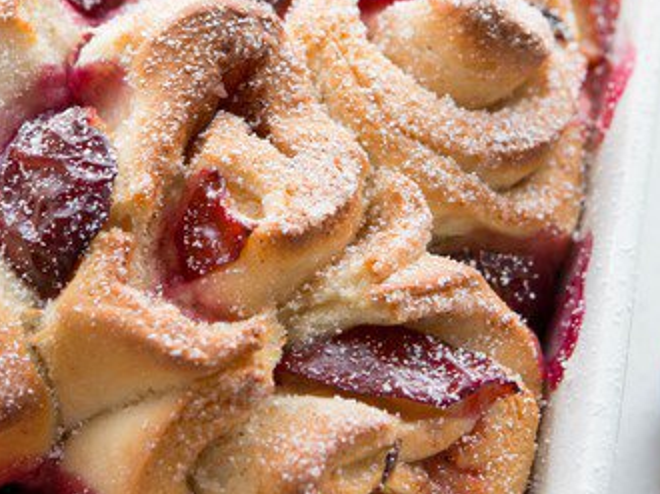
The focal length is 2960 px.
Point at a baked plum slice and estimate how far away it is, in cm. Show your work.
Pixel: (397, 371)
Edge pixels: (283, 357), (517, 387)
Size in the image = √((517 - 283)² + (387 - 357)²) = 236 px
Real size ≈ 4.5 cm
Distance from the camera = focal length · real size / size in the image = 2960 · 4.5 / 236 = 56.4 cm
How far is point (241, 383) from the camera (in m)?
0.552
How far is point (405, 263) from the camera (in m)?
0.572
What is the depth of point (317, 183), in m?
0.570
